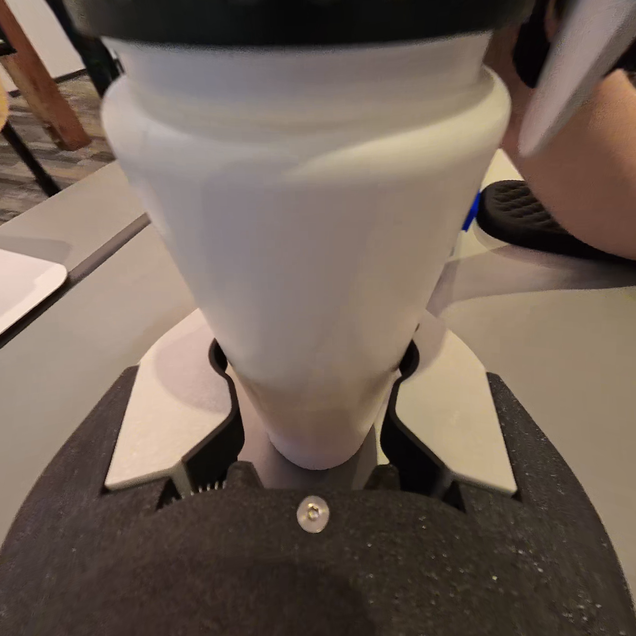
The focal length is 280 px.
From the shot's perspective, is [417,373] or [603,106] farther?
[603,106]

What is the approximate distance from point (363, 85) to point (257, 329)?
5.0 cm

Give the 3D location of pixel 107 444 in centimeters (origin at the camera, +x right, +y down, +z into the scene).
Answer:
(-4.9, 2.9, 6.3)

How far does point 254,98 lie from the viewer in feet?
0.121

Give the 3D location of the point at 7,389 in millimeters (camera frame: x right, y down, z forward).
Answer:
(-238, 54, 210)

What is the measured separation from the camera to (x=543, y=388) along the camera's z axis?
20.9 cm

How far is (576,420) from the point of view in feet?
0.637

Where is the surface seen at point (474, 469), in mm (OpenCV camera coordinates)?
(34, 33, 61)

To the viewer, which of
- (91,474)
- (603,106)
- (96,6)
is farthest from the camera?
(603,106)

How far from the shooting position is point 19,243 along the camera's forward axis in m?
0.323

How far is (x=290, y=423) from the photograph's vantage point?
0.109 metres

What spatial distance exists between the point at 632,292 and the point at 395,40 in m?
0.378

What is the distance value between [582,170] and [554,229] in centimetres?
13.2

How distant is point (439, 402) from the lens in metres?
0.076

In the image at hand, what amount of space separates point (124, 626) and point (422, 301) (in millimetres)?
79

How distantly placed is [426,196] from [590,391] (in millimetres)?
257

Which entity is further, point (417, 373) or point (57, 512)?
point (417, 373)

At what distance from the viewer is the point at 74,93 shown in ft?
10.804

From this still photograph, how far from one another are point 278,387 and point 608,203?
262mm

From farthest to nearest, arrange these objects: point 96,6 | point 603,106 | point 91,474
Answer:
point 603,106 > point 91,474 > point 96,6

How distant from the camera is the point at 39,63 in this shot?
6.245 ft

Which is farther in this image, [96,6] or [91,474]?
[91,474]

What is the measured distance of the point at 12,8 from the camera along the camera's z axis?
2.908 meters
